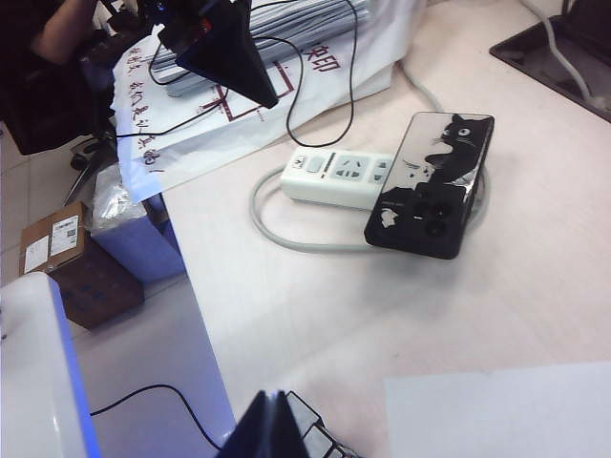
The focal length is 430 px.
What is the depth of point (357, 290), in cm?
39.7
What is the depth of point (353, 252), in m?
0.42
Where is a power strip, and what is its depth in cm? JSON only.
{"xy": [335, 176], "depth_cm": 44.4}
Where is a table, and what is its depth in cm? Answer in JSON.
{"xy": [535, 286], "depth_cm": 35.7}
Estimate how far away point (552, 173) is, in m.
0.42
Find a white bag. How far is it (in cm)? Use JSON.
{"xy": [229, 132], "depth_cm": 57.2}
